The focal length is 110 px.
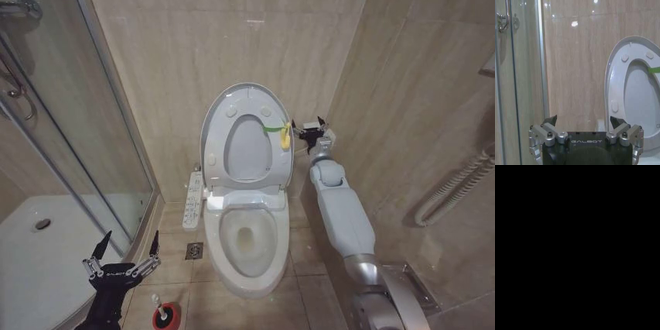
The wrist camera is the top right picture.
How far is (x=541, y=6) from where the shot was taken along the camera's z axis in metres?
0.851

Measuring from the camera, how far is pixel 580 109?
89.7 centimetres

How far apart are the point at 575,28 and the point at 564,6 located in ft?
0.486

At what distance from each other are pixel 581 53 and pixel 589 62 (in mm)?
85

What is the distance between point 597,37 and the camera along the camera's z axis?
86.7 centimetres

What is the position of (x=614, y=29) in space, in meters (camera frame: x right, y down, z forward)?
(0.288, -0.310, 0.861)

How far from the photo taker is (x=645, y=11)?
0.849 meters

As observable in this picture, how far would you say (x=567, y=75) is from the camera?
884 millimetres

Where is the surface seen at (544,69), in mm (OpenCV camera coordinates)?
(-250, -73, 856)

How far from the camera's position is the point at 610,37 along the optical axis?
86.4 cm

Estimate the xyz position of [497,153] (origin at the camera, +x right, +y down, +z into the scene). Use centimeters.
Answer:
(-66.5, 43.9, 93.1)

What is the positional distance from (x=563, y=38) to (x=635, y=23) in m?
0.562

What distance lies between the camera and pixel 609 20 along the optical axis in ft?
2.820

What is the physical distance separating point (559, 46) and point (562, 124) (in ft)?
1.556

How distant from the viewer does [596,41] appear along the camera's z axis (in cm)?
86.8

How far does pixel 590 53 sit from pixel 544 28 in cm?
37.9

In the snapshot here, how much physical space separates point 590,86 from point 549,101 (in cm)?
33.8

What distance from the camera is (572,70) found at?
88.2 centimetres
